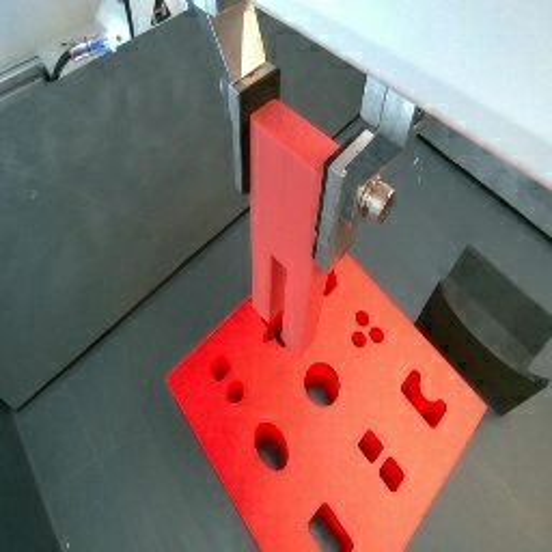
The depth of the spot at [393, 270] is 46 centimetres.
Relative to the camera, the spot at [406, 102] sits at a depth of 9 centimetres.
From the viewpoint of this photo, the spot at [324, 378] is 36 centimetres away.
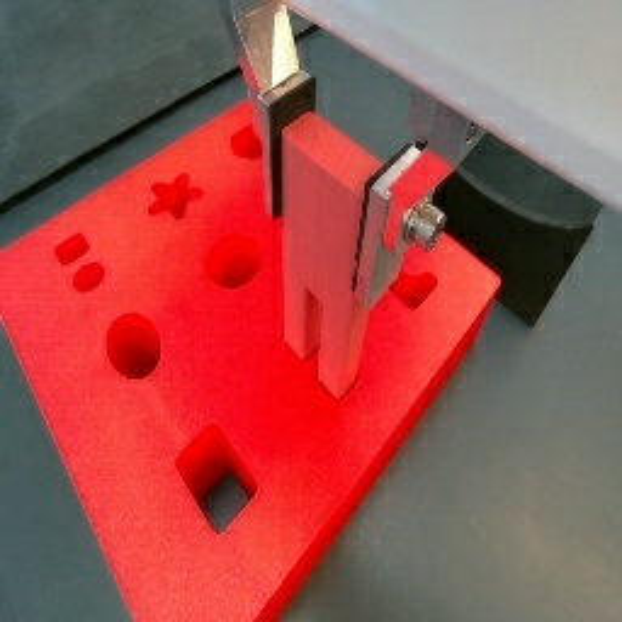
The depth of the spot at [389, 71] is 44 centimetres.
Relative to the camera, the spot at [66, 579] sits at a depth of 20 centimetres.
From the viewpoint of this photo, the spot at [436, 280] is 23 centimetres away.
